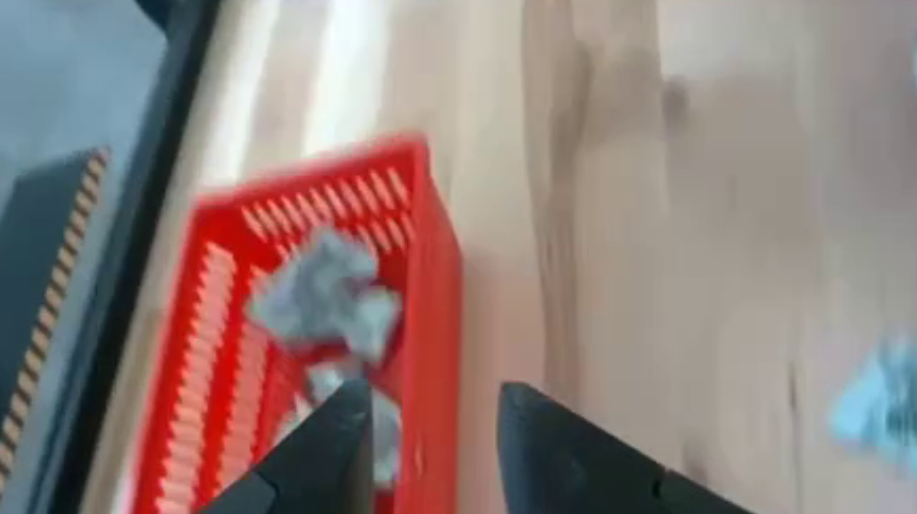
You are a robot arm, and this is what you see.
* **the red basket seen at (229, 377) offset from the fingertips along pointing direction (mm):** 158
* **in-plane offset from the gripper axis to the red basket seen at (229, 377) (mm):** left by 71; down by 75
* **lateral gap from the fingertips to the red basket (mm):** left by 71
